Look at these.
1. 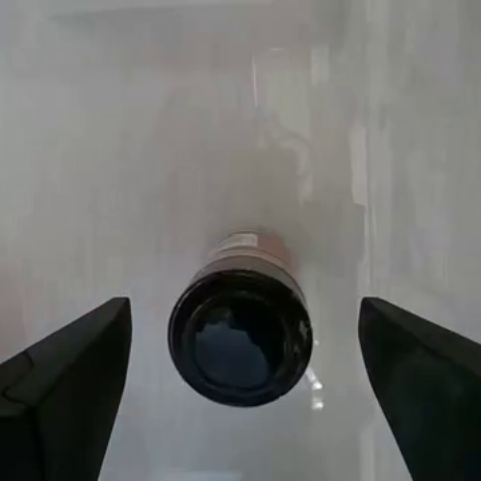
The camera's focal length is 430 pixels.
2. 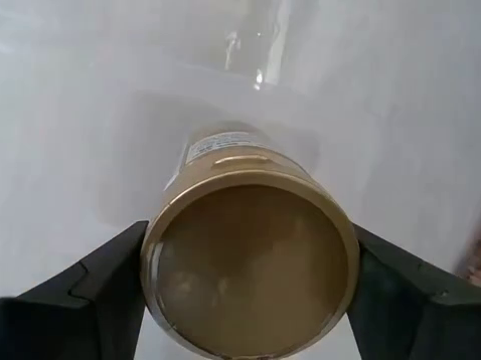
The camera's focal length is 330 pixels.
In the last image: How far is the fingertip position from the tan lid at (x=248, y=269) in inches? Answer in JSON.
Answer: {"answer_in": 0.8}
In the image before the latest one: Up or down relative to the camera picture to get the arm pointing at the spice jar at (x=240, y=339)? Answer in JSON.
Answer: {"answer": "down"}
